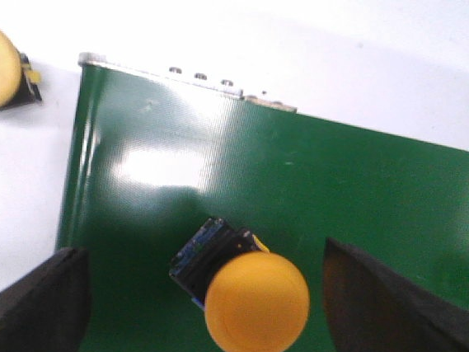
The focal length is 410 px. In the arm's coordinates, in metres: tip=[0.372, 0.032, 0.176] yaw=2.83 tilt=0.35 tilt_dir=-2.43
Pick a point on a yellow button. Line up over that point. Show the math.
Yellow button: pixel (248, 298)
Going straight down, the gripper lands at: (165, 233)
Gap right in the image: about 0.018 m
Gap up in the image: about -0.007 m
Image right, in the arm's axes = (cos(yaw), sin(yaw)) = (cos(2.83), sin(2.83)) = (-0.952, 0.307)
Image up, in the arm's axes = (-sin(yaw), cos(yaw)) = (-0.307, -0.952)
Move = gap right * image right + gap up * image up = 0.018 * (-0.952, 0.307) + (-0.007) * (-0.307, -0.952) = (-0.015, 0.012) m
Target = tip + move = (0.372, 0.032) + (-0.015, 0.012) = (0.357, 0.044) m
Distance to move = sqrt((-0.015)^2 + 0.012^2) = 0.019 m
Lined up already (within 0.02 m)? 0.019 < 0.02, so yes
